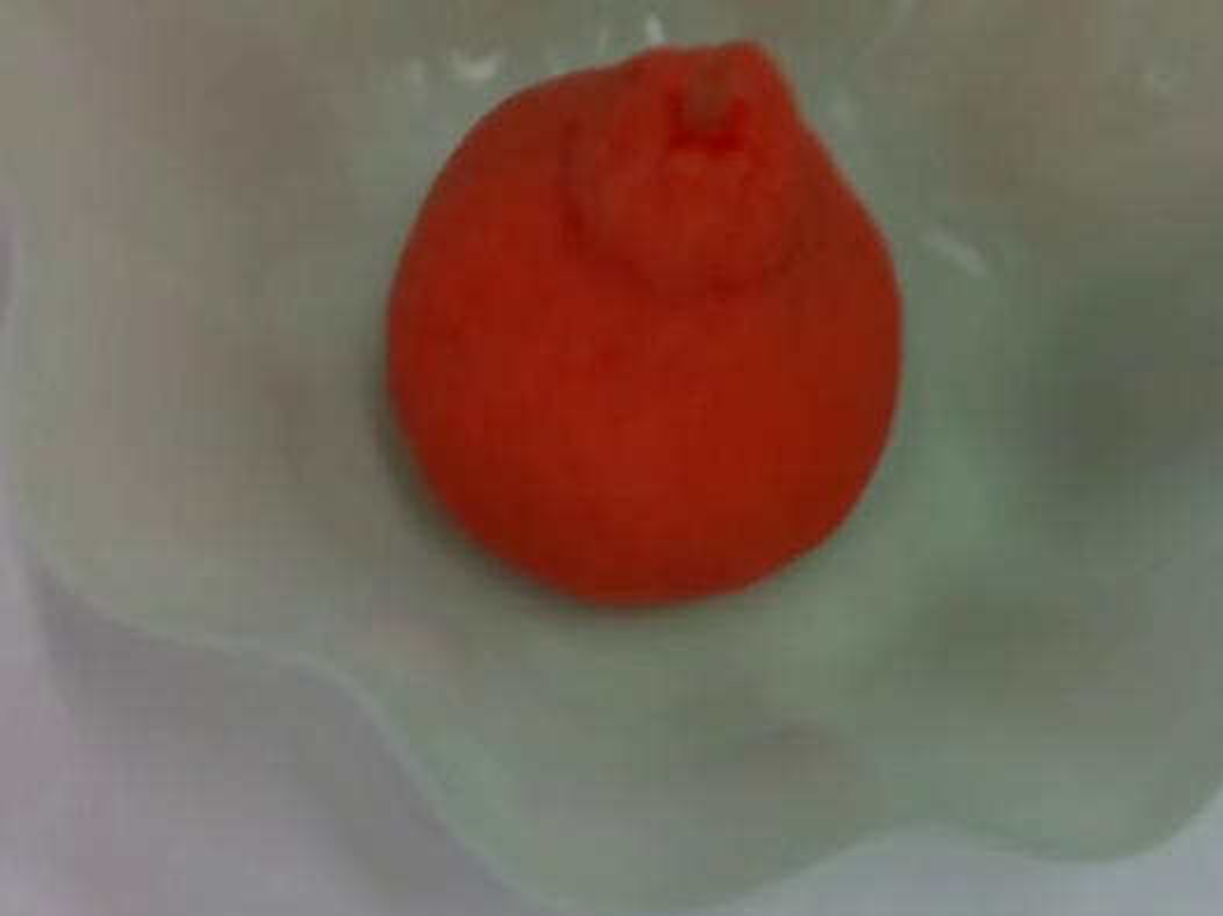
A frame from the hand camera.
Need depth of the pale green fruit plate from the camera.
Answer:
21.0 cm
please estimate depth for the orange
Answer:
18.8 cm
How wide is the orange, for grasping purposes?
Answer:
7.9 cm
